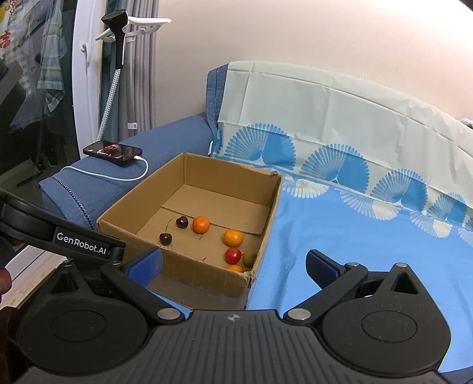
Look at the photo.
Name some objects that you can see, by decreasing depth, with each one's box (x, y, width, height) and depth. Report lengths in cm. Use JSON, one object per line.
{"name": "gray curtain", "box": [100, 0, 59, 141], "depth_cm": 87.1}
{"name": "brown cardboard box", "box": [97, 154, 184, 155], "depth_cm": 54.7}
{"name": "dark cherry", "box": [176, 216, 13, 13], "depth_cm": 48.1}
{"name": "orange tomato", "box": [192, 216, 18, 18], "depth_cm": 47.6}
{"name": "black smartphone", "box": [83, 141, 59, 24], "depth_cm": 45.5}
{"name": "orange tomato", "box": [223, 230, 21, 17], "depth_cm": 44.7}
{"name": "dark cherry", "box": [159, 233, 13, 13], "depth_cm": 42.8}
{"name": "red tomato", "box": [225, 247, 17, 17], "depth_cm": 40.7}
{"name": "brown round fruit", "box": [243, 251, 14, 16], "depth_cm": 40.5}
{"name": "black phone holder", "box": [0, 193, 451, 191], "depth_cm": 4.5}

